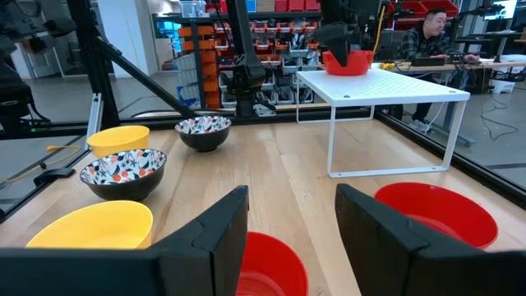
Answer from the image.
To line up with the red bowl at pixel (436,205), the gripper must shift right.
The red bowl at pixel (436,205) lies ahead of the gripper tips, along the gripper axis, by 19.1 centimeters.
